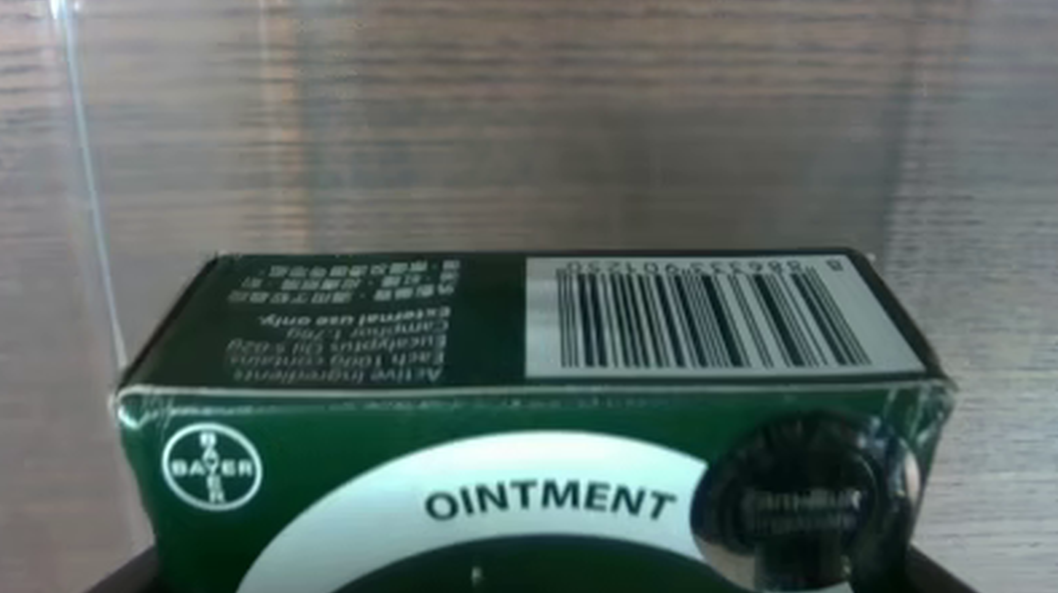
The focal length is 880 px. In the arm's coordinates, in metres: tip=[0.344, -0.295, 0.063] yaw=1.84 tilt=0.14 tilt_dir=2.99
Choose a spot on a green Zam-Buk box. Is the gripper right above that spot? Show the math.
Green Zam-Buk box: pixel (530, 476)
Going straight down, the gripper lands at: (533, 554)
Offset right in the image ≈ -0.002 m
Offset up in the image ≈ 0.023 m
Image right, in the arm's axes = (cos(yaw), sin(yaw)) = (cos(1.84), sin(1.84)) = (-0.266, 0.964)
Image up, in the arm's axes = (-sin(yaw), cos(yaw)) = (-0.964, -0.266)
Move = offset right × image right + offset up × image up = -0.002 × (-0.266, 0.964) + 0.023 × (-0.964, -0.266) = (-0.022, -0.008) m
Target = tip + move = (0.344, -0.295) + (-0.022, -0.008) = (0.322, -0.303) m
Distance to move = √((-0.022)² + (-0.008)²) = 0.023 m
Lined up (within 0.02 m)? 0.023 ≥ 0.02, so no
